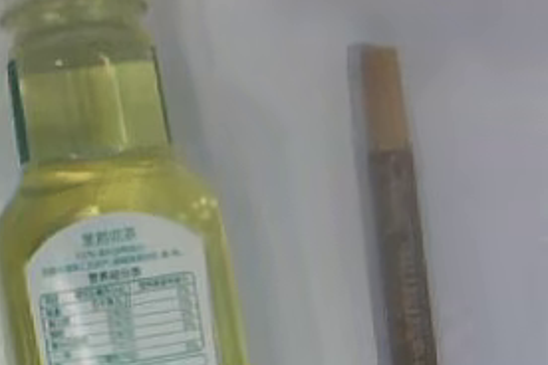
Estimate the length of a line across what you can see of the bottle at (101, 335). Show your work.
True size ≈ 5.7 cm
Opposite edges: (6, 352), (239, 313)
Apparent size = √((239 − 6)² + (352 − 313)²) = 236 px
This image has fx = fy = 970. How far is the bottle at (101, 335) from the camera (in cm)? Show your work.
Depth = focal length × true size ÷ apparent size = 970 × 5.7 ÷ 236 = 23.4 cm
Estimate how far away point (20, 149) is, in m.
0.255
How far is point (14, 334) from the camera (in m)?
0.235
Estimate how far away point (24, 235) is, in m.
0.235
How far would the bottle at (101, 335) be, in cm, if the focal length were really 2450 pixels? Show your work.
Depth = focal length × true size ÷ apparent size = 2450 × 5.7 ÷ 236 = 59.2 cm
